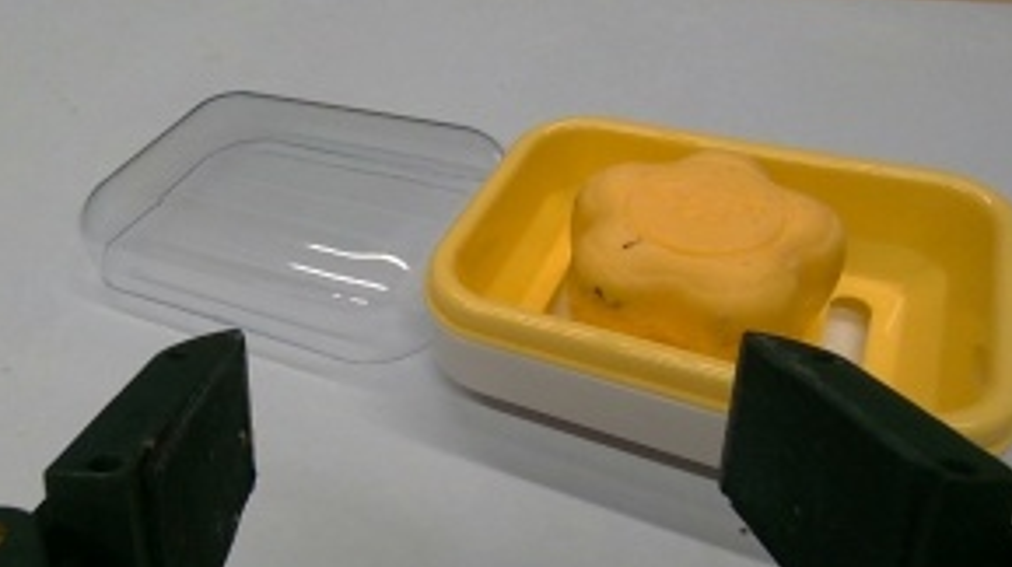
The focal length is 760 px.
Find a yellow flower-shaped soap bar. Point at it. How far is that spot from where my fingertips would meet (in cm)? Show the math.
Where the fingertips would meet: at (482, 397), depth ≈ 11.2 cm
Yellow flower-shaped soap bar: at (709, 250), depth ≈ 16.7 cm
Ahead = object depth - fingertip depth = 16.7 - 11.2 = 5.5 cm
Right of the fingertips ≈ 5.4 cm
Down from the fingertips ≈ -2.9 cm
Distance = sqrt(ahead^2 + right^2 + down^2) = sqrt(5.5^2 + 5.4^2 + (-2.9)^2) = 8.2 cm
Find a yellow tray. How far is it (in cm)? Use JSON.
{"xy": [933, 281], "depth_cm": 19.5}
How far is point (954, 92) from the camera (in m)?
0.279
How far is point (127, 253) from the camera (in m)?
0.265
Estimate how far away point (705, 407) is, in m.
0.158
